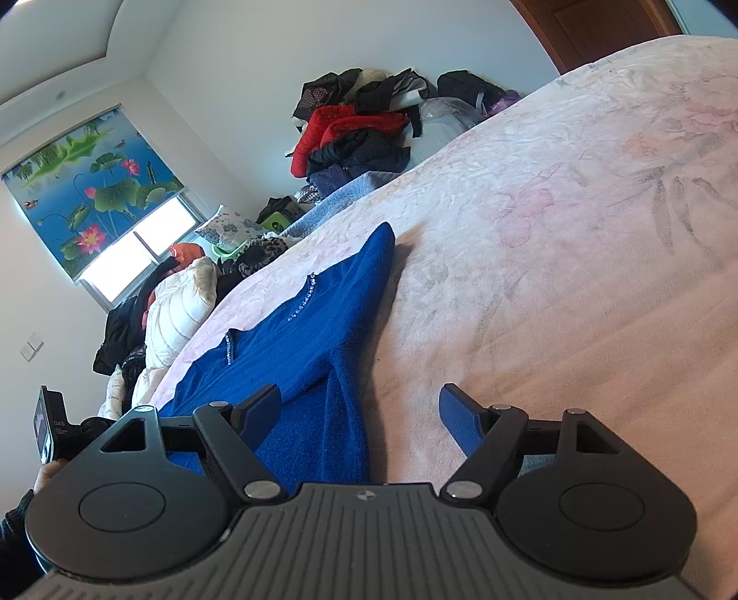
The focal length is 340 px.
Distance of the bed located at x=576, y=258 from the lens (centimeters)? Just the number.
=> 15.3
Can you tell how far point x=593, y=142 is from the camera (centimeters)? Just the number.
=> 21.4
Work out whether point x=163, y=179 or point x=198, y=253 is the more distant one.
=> point x=163, y=179
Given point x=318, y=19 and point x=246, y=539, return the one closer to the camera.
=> point x=246, y=539
